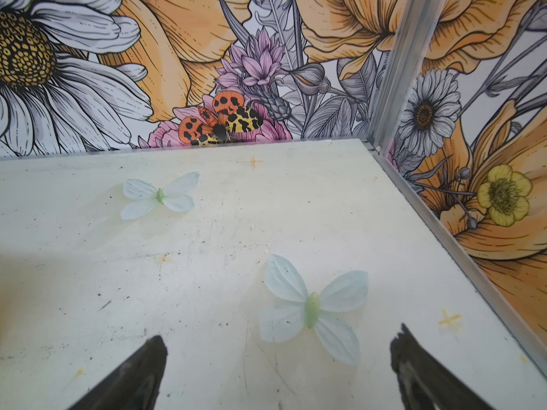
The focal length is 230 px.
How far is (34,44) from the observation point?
32.5cm

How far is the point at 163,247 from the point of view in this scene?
25.5 cm

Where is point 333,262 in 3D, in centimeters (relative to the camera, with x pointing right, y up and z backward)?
(6.5, -5.9, -24.0)

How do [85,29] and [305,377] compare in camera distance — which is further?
[85,29]

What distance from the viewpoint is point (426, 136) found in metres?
0.365

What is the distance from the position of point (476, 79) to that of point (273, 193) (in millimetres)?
285

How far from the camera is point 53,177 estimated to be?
13.52 inches

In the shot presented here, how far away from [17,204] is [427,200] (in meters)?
0.587

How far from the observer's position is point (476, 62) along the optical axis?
0.281 m

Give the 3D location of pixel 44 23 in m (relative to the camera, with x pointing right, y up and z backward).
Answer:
(-0.292, 0.219, -0.313)

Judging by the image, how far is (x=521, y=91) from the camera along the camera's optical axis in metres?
0.237

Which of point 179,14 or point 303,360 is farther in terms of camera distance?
point 179,14

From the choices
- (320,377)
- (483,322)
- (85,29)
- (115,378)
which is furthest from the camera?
(85,29)

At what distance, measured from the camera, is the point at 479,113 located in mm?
281

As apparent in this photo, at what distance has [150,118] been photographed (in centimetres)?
40.5

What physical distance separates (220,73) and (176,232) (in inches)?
9.85

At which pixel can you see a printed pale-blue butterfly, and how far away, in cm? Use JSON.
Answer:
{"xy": [313, 308], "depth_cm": 20.5}

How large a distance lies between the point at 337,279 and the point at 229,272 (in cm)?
11.0
